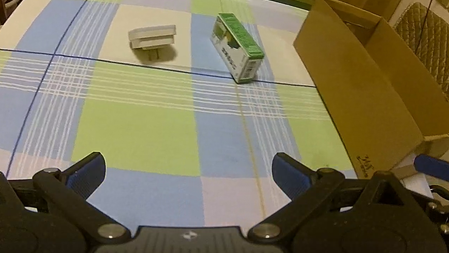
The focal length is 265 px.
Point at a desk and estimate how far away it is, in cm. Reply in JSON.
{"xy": [138, 133], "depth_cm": 31.0}
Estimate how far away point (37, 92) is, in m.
0.31
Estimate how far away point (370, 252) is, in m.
0.04
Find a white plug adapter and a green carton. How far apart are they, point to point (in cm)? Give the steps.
White plug adapter: at (152, 39), depth ≈ 37.2 cm
Green carton: at (237, 46), depth ≈ 39.4 cm
Difference across the image ≈ 12.5 cm
Depth difference = 39.4 − 37.2 = 2.2 cm
Total distance = √(difference across the image² + depth difference²) = √(12.5² + 2.2²) = 12.7 cm
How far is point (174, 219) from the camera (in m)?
0.25
